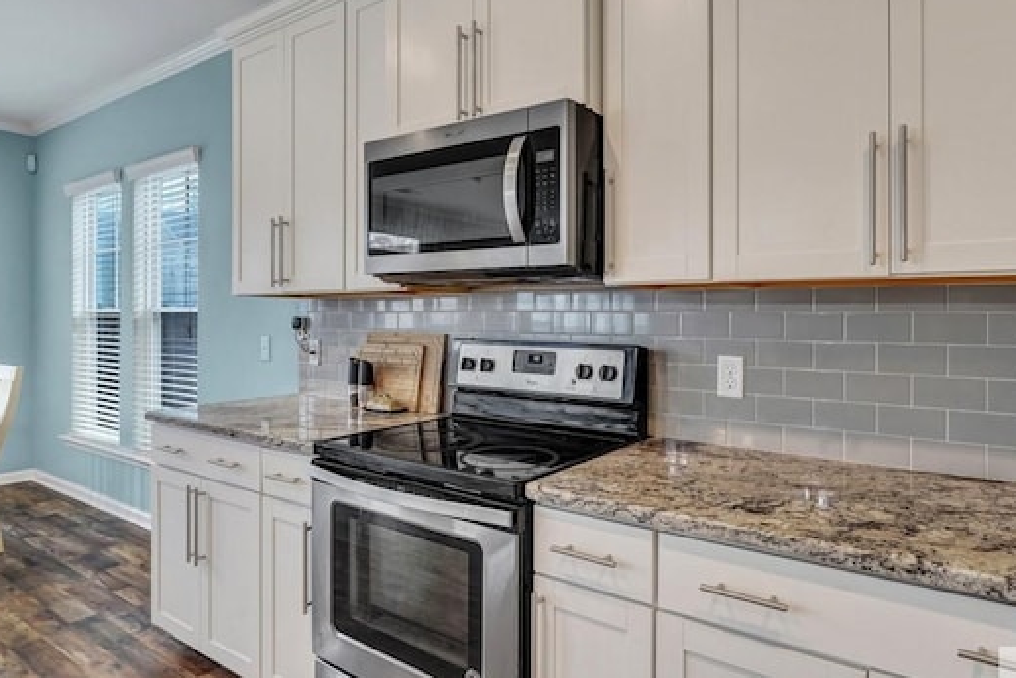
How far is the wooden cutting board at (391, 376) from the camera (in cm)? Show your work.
Edge pixels: (409, 342), (409, 411)
Physical size ≈ 26.4 cm
Size in the image = 411 - 342 = 69 px
Focal length ≈ 650 px
Depth = focal length × physical size / size in the image = 650 × 26.4 / 69 = 248.7 cm
